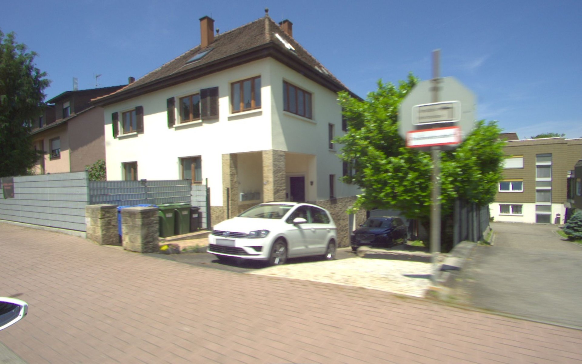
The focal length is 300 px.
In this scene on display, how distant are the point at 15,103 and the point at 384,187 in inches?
557

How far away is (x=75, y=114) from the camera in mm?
21921

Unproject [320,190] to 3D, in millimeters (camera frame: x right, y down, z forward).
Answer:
(1394, 114, 14269)

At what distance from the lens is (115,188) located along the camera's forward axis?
30.8ft

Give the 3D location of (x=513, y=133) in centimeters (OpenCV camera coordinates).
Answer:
(3032, -707, 4066)

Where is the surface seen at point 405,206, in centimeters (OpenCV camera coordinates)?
(336, 54, 879)

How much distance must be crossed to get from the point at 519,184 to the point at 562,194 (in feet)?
25.7

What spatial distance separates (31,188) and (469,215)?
1598cm

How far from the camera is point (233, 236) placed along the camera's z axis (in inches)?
246

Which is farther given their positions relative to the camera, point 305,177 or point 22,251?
point 305,177

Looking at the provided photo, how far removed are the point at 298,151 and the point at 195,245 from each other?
5.58 meters

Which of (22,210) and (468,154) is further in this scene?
(22,210)

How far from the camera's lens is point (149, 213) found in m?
6.91

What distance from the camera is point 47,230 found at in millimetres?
9222

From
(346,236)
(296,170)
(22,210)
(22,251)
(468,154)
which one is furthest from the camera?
(346,236)

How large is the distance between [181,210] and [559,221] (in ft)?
139

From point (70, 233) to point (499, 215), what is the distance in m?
44.0

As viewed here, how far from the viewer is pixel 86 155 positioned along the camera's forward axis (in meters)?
21.3

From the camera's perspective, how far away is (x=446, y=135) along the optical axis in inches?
148

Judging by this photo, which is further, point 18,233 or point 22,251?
point 18,233

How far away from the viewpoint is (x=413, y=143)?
13.0 ft

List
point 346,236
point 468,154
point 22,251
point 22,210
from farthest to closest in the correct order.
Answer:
1. point 346,236
2. point 22,210
3. point 468,154
4. point 22,251

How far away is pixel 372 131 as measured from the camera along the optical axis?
959 cm
